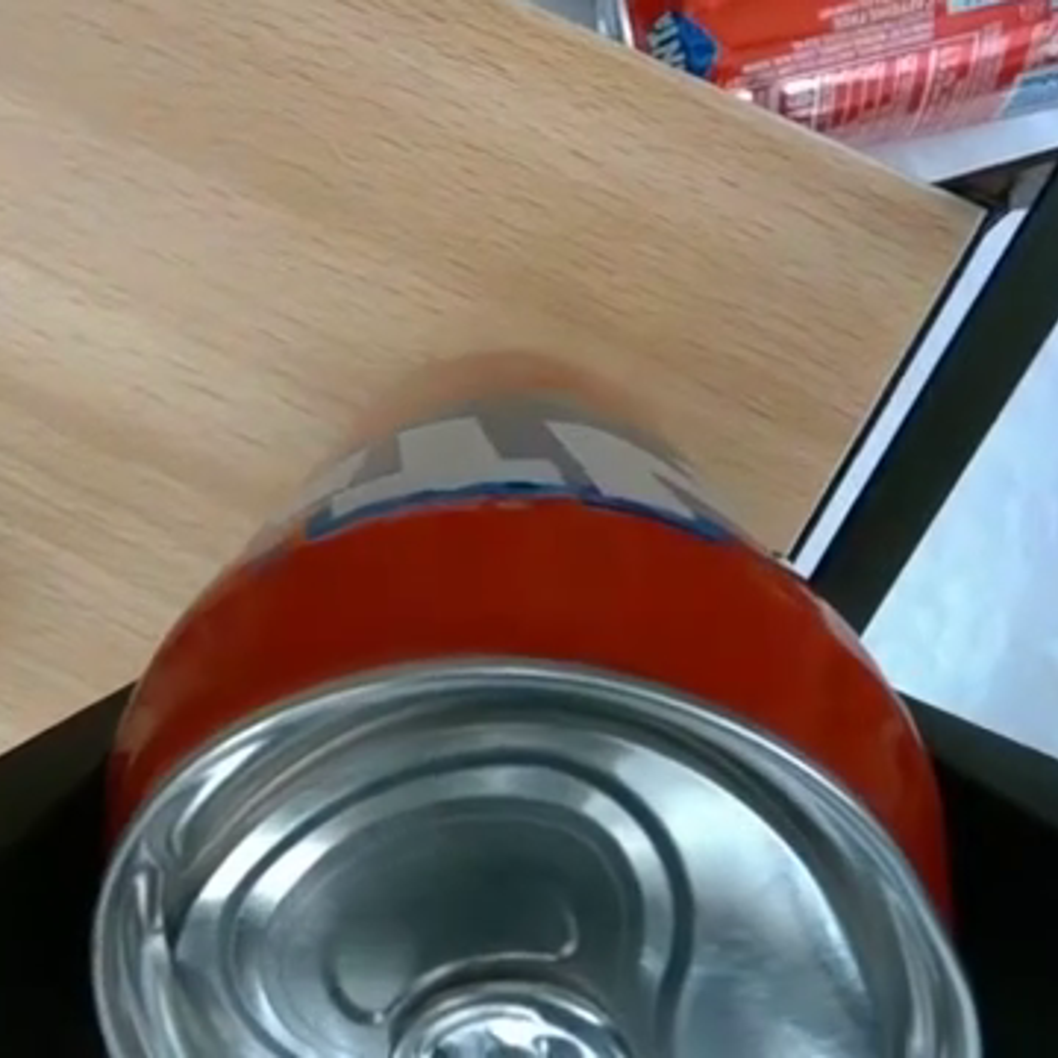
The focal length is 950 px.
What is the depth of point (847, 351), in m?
0.163
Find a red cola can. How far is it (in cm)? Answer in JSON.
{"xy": [521, 783], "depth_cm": 6.4}
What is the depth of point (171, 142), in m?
0.166
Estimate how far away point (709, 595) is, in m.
0.068
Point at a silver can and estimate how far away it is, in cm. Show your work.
Position in the image: (495, 856)
Edge pixels: (113, 858), (903, 858)
Apparent span = 903 − 113 = 790 px
True span ≈ 5.4 cm
Depth = focal length × true span ÷ apparent span = 950 × 5.4 ÷ 790 = 6.5 cm
